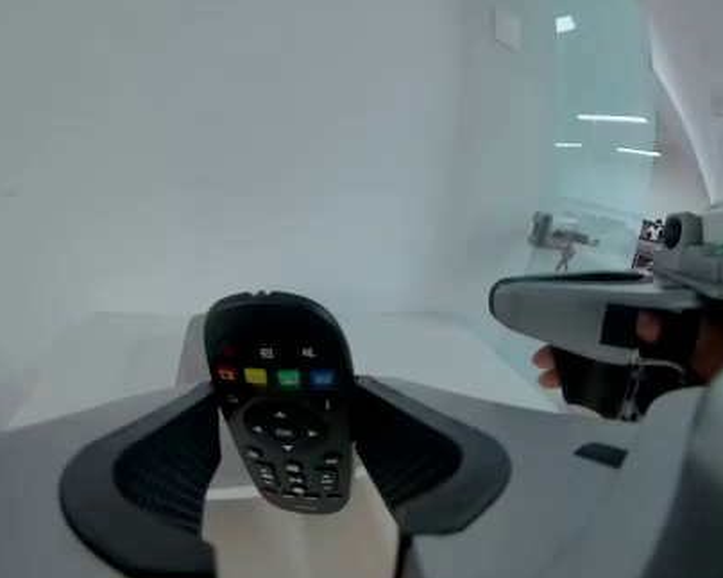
(1) Which one is deeper in the image, the spot at <197, 258> or the remote?
Solution: The spot at <197, 258>.
(2) Work out whether the spot at <206, 265> or the spot at <144, 351> is the more distant one.
Solution: The spot at <206, 265>.
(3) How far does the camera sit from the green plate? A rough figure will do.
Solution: Not in this picture.
